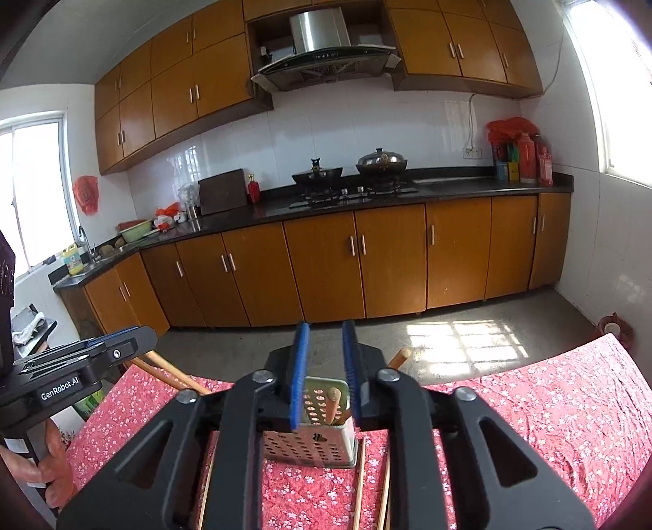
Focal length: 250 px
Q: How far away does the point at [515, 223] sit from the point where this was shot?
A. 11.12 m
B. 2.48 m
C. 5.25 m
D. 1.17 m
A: D.
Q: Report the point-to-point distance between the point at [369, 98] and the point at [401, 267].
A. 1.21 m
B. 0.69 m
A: A.
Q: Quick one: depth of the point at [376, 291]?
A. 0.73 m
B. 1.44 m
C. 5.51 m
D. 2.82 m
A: B.
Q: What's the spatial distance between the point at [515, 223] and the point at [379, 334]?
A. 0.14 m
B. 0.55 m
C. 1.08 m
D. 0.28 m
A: C.
